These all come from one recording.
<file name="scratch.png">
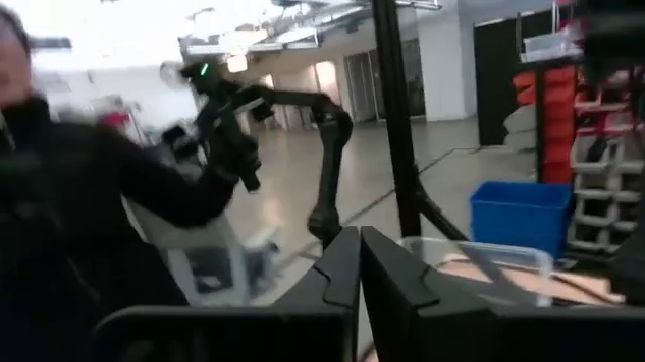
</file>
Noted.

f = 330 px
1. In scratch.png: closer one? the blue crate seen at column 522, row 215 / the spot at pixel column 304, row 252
blue crate seen at column 522, row 215
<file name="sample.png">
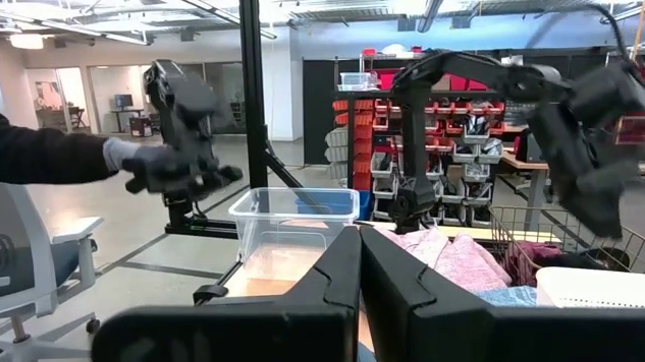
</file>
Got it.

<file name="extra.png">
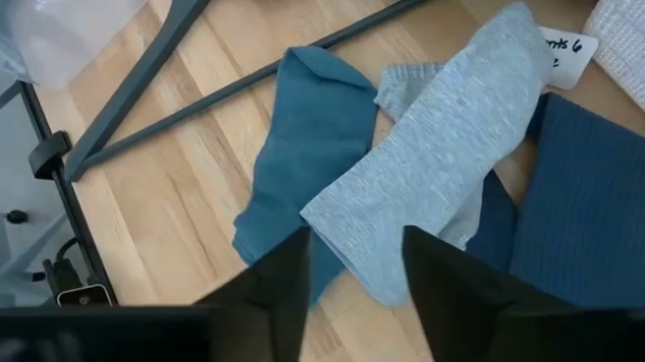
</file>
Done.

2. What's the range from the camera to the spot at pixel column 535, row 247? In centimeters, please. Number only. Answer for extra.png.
21
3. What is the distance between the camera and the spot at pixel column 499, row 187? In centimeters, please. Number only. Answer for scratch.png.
236
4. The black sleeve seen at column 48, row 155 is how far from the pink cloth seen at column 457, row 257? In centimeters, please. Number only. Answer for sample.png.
67
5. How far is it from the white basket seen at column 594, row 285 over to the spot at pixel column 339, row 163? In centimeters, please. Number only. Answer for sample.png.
272
